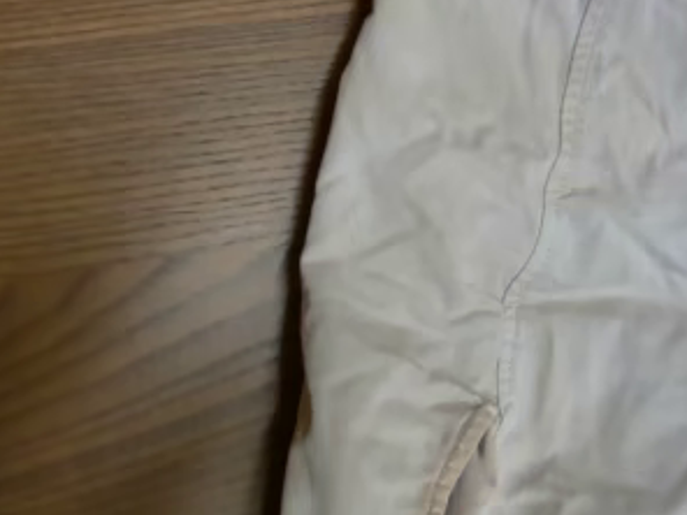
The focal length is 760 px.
Input: which one closer to camera, the spot at [613, 242] or the spot at [66, 284]? Answer in a sentence.
Output: That would be the spot at [66, 284].
Input: which one closer to camera, the spot at [379, 124] or the spot at [326, 455]? Answer in a sentence.
Output: That would be the spot at [326, 455].
Input: Report the depth value at the spot at [70, 165]. I need it in cm. Answer in a sentence.
Output: The camera is 29.6 cm from the spot at [70, 165].
Input: distance from camera to the spot at [117, 293] (cm)? Tell me briefly.
Output: 29.8 cm or so.
Input: Estimate the distance that separates the spot at [613, 242] and the spot at [203, 383]. I need it in cm. Answer in a sentence.
Output: It's about 19.1 cm.
Input: depth from camera for the spot at [203, 383]
I need it in cm. Tell me briefly.
Output: Around 30.4 cm.
